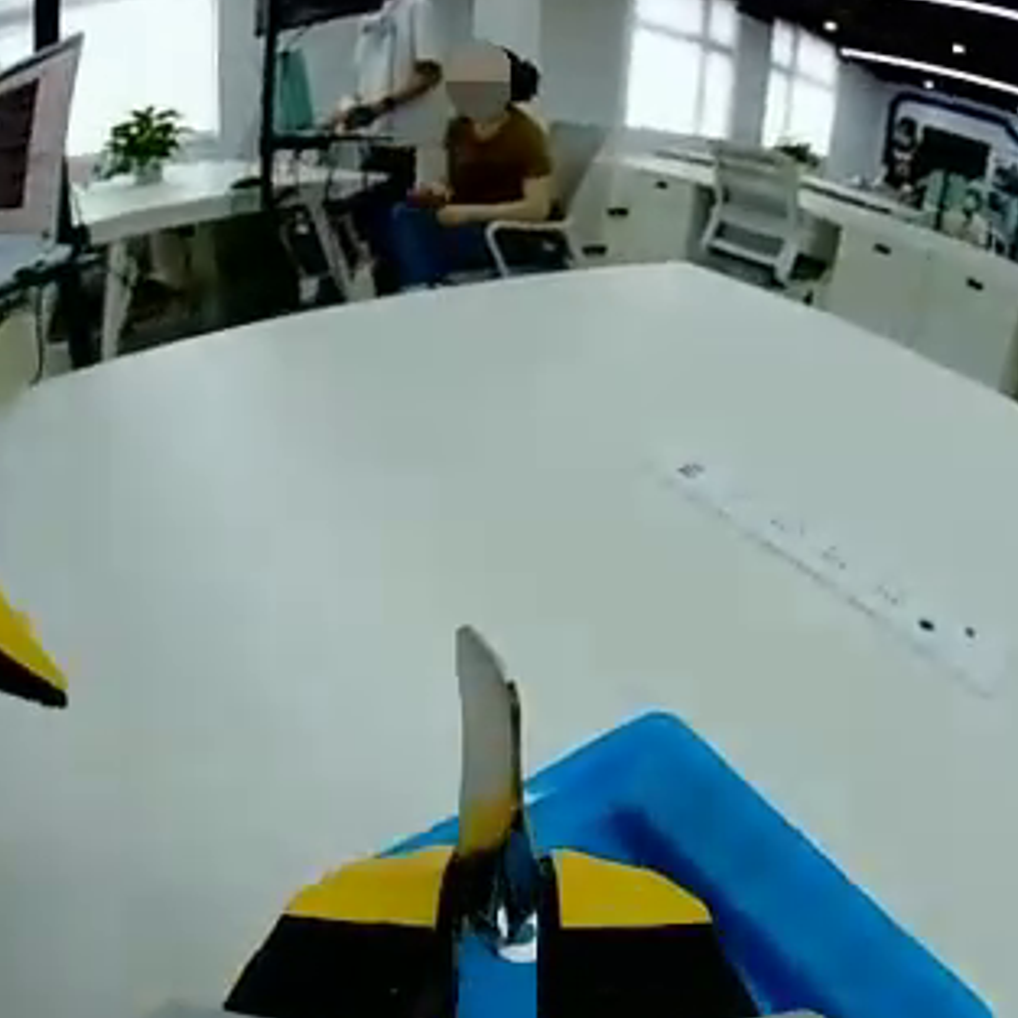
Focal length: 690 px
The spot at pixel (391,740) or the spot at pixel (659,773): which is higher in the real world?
the spot at pixel (659,773)
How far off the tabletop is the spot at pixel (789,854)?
around 47 mm
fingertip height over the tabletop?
around 115 mm
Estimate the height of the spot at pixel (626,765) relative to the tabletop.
around 39 mm
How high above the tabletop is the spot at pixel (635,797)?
around 20 mm
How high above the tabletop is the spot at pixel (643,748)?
around 45 mm
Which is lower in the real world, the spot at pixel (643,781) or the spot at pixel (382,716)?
the spot at pixel (382,716)
